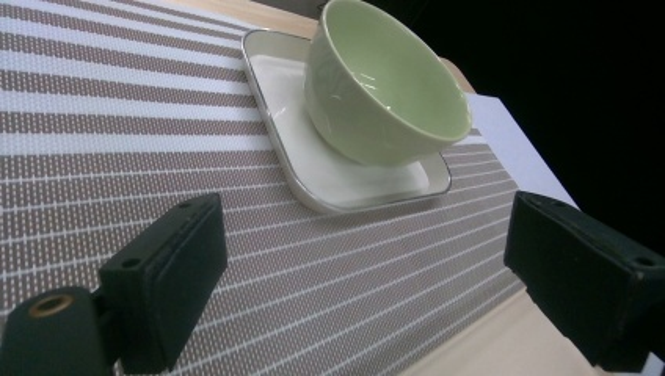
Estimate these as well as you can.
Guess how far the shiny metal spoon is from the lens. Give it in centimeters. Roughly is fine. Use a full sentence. This image doesn't seem to have a shiny metal spoon in it.
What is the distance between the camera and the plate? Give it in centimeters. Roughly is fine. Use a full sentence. The plate lies at roughly 23 centimetres from the camera.
